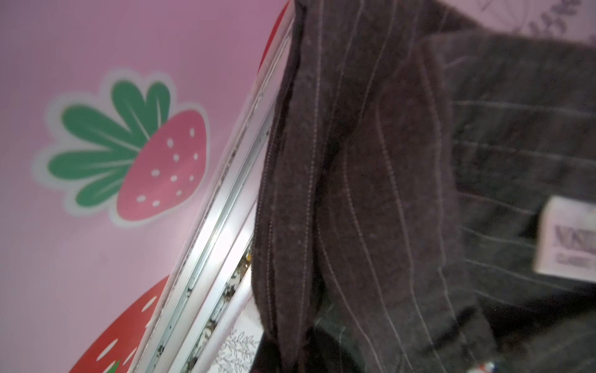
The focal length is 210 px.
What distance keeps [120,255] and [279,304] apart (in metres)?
0.11

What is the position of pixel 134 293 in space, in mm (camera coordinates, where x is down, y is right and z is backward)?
(70, -117, -158)

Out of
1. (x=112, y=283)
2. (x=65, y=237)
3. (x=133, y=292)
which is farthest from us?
(x=133, y=292)

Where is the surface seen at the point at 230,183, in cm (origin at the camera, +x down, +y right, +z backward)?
(-1.0, -5.1, -18.1)

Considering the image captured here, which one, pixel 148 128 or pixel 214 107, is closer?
pixel 148 128

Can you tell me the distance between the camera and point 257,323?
0.450 feet

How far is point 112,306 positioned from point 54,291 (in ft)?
0.18

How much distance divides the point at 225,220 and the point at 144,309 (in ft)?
0.34

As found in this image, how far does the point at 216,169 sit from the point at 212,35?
0.296 feet

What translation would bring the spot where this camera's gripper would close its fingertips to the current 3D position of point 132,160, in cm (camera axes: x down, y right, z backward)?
(-6.6, -7.2, -0.3)

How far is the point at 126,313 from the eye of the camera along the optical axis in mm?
161

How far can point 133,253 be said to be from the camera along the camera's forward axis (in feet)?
0.43

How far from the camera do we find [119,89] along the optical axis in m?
0.08

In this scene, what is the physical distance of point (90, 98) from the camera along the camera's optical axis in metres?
0.07

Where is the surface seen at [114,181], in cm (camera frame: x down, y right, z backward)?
(-0.6, -7.8, -9.4)

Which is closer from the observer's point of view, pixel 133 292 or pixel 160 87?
pixel 160 87

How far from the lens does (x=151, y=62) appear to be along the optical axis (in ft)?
0.27

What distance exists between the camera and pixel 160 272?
174 millimetres

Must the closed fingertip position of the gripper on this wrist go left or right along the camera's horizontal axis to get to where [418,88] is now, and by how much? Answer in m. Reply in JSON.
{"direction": "right", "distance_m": 0.040}

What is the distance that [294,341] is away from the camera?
0.07m

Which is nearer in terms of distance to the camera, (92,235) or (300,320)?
(300,320)

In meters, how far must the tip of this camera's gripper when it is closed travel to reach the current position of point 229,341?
0.08

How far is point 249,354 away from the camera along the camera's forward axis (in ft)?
0.46

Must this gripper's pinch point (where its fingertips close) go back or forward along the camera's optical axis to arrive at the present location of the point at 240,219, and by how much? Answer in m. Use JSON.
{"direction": "forward", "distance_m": 0.090}

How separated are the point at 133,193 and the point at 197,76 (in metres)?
0.06

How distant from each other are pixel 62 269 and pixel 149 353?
195 mm

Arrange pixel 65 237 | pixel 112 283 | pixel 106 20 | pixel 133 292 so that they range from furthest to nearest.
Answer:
pixel 133 292 → pixel 112 283 → pixel 65 237 → pixel 106 20
